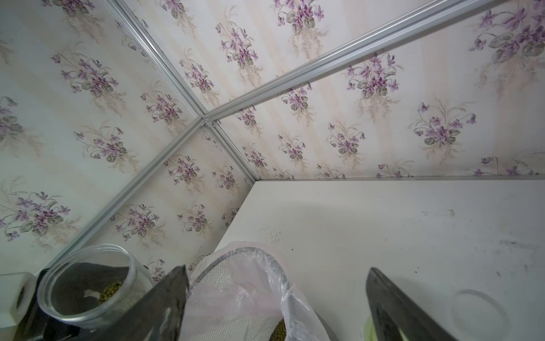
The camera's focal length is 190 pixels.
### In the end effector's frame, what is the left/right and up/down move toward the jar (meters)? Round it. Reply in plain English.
The move is 0.20 m to the left and 0.09 m down.

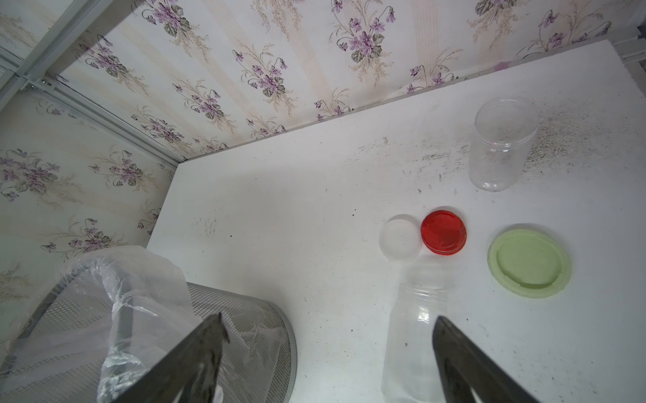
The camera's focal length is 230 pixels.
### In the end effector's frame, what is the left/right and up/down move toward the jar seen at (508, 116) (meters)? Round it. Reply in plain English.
The move is 0.21 m to the right and 0.05 m up.

